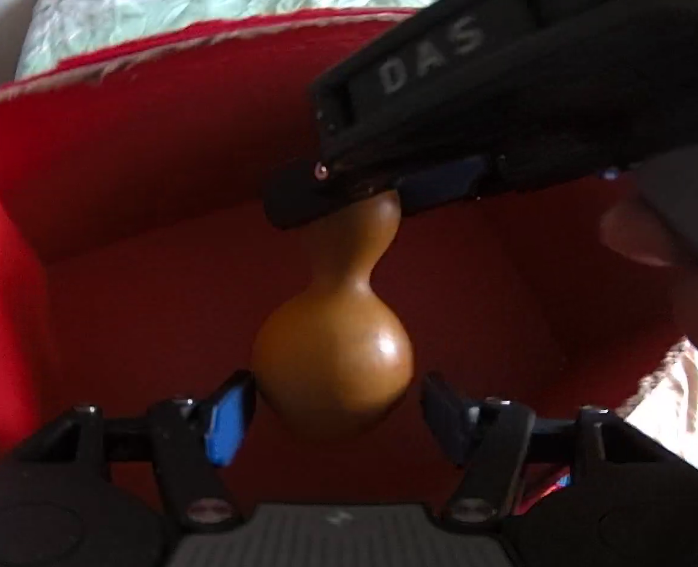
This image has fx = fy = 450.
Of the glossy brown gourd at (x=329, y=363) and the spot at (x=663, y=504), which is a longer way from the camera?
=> the glossy brown gourd at (x=329, y=363)
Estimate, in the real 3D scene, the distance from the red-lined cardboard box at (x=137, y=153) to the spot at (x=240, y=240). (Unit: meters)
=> approximately 0.089 meters
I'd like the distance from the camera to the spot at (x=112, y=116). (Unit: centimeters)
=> approximately 15.9 centimeters
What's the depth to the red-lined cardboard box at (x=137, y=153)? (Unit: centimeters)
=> approximately 18.6 centimeters
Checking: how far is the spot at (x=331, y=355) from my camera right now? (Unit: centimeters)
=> approximately 12.9 centimeters
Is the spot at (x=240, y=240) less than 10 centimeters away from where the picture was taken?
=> no
